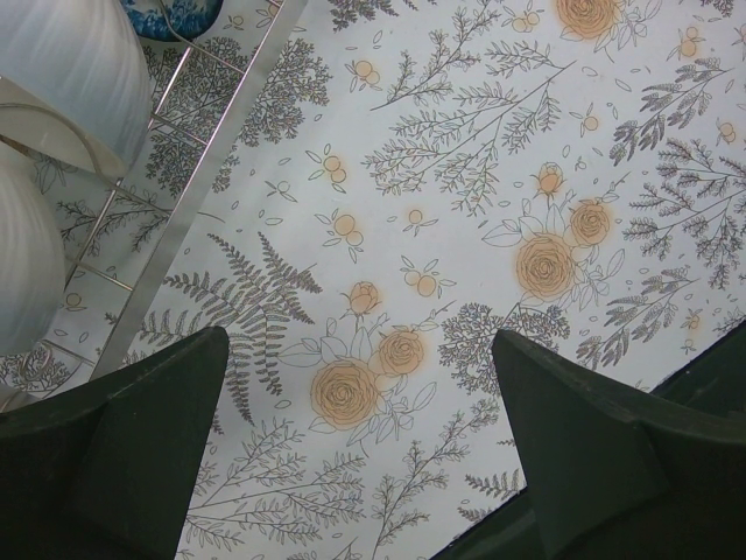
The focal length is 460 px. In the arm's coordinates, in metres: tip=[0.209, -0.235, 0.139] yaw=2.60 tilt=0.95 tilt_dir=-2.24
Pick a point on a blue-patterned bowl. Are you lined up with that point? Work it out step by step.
Blue-patterned bowl: at (146, 18)
Going straight down, the gripper lands at: (328, 326)
Gap right in the picture ≈ -0.092 m
Gap up in the picture ≈ 0.150 m
Picture right, in the arm's axes = (cos(yaw), sin(yaw)) = (cos(2.60), sin(2.60)) = (-0.857, 0.516)
Picture up, in the arm's axes = (-sin(yaw), cos(yaw)) = (-0.516, -0.857)
Move = gap right * picture right + gap up * picture up = -0.092 * (-0.857, 0.516) + 0.150 * (-0.516, -0.857) = (0.001, -0.176) m
New position = tip + move = (0.209, -0.235) + (0.001, -0.176) = (0.210, -0.411) m
Length of the move = sqrt(0.001^2 + (-0.176)^2) = 0.176 m
Lined up (within 0.02 m)? 0.176 >= 0.02, so no
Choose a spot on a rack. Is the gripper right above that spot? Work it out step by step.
Rack: at (216, 146)
Going straight down, the gripper lands at: (328, 326)
Gap right in the picture ≈ -0.054 m
Gap up in the picture ≈ 0.078 m
Picture right, in the arm's axes = (cos(yaw), sin(yaw)) = (cos(2.60), sin(2.60)) = (-0.857, 0.516)
Picture up, in the arm's axes = (-sin(yaw), cos(yaw)) = (-0.516, -0.857)
Move = gap right * picture right + gap up * picture up = -0.054 * (-0.857, 0.516) + 0.078 * (-0.516, -0.857) = (0.006, -0.095) m
New position = tip + move = (0.209, -0.235) + (0.006, -0.095) = (0.215, -0.330) m
Length of the move = sqrt(0.006^2 + (-0.095)^2) = 0.095 m
Lined up (within 0.02 m)? 0.095 >= 0.02, so no
